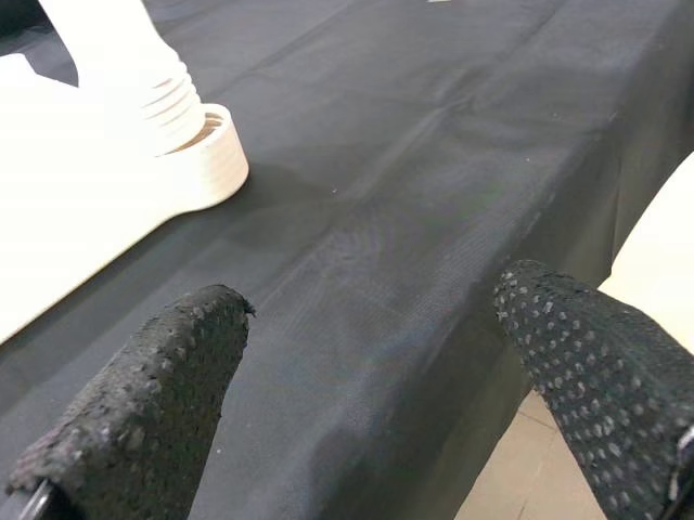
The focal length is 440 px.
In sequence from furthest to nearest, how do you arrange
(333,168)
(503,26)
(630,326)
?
(503,26) > (333,168) > (630,326)

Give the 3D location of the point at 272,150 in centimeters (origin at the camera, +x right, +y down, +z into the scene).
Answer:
(-5.2, -7.3, 29.7)

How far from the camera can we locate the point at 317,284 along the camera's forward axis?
0.208 m

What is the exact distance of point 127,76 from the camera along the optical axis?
0.660 ft

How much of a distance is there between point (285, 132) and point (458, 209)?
0.147 m

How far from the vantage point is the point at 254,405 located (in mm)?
172

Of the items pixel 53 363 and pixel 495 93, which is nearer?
pixel 53 363

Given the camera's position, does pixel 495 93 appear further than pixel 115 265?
Yes

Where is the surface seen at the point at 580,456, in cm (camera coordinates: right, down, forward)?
(3.9, 3.4, 7.5)

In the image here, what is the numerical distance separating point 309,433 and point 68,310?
14.6 centimetres

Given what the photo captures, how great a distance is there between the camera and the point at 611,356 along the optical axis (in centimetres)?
6.8

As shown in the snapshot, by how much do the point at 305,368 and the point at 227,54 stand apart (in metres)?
0.375

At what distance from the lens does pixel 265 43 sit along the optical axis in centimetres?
43.7

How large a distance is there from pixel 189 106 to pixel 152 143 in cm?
2.6

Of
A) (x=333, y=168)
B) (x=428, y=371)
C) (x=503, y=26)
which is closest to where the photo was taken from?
(x=428, y=371)

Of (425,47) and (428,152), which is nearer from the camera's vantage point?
(428,152)

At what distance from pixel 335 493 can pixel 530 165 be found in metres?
0.187

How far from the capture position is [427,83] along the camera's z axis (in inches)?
12.71

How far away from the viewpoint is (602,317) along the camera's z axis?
0.074 m

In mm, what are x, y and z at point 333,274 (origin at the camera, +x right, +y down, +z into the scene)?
(-8, 8, 211)

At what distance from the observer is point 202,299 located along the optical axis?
85 millimetres

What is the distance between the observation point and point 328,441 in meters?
0.158

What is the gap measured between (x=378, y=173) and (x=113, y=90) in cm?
14.1
